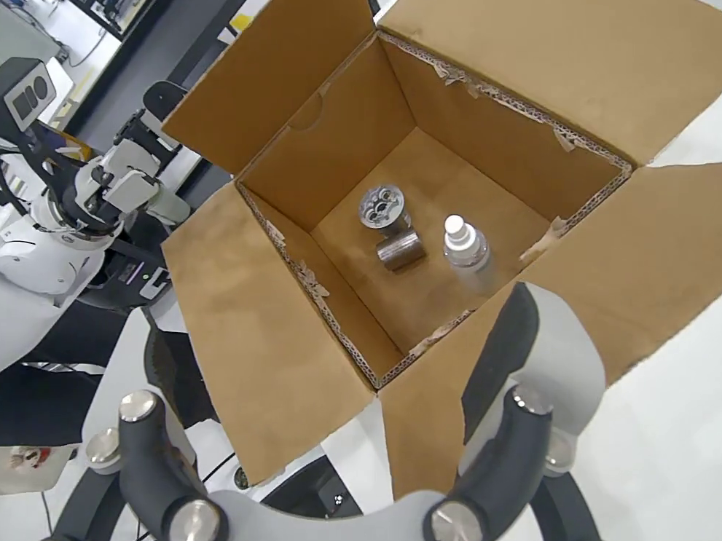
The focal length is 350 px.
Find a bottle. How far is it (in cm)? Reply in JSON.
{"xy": [465, 247], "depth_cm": 30.7}
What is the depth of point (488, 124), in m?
0.32
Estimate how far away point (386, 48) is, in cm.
38.1
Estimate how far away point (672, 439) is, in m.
0.28
